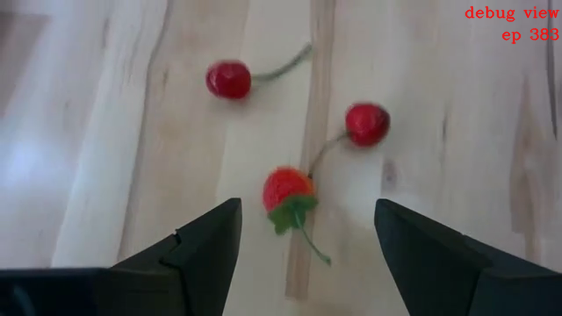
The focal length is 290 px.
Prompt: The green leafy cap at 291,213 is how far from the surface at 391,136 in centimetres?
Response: roughly 7.0 centimeters

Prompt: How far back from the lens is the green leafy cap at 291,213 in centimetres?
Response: roughly 13.8 centimeters

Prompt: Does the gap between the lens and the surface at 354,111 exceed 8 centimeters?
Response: yes

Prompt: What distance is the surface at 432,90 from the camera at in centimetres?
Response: roughly 15.9 centimeters

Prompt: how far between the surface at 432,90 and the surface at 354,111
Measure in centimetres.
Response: roughly 5.3 centimeters

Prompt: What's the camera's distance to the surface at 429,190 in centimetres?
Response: roughly 14.9 centimeters

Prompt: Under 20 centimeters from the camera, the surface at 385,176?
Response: yes

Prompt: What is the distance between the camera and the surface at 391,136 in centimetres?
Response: roughly 15.6 centimeters

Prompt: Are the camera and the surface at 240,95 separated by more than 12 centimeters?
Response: yes

